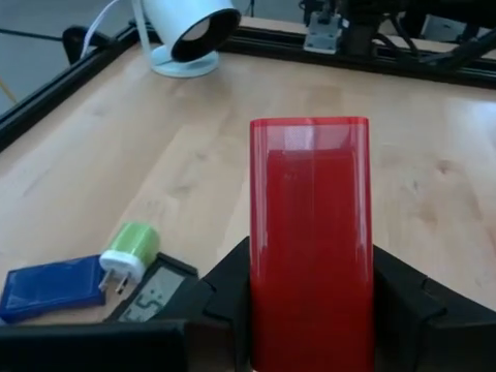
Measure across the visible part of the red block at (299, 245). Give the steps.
Physical size ≈ 2.6 cm
Opposite edges: (250, 246), (371, 244)
Size in the image = √((371 − 250)² + (246 − 244)²) = 121 px
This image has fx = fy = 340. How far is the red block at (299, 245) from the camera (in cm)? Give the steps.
Distance from the camera = focal length × physical size ÷ size in the image = 340 × 2.6 ÷ 121 = 7.3 cm
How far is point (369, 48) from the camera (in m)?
0.52
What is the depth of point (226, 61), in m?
0.52
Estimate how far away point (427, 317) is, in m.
0.06
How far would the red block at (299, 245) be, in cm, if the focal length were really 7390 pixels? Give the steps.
Distance from the camera = focal length × physical size ÷ size in the image = 7390 × 2.6 ÷ 121 = 158.8 cm
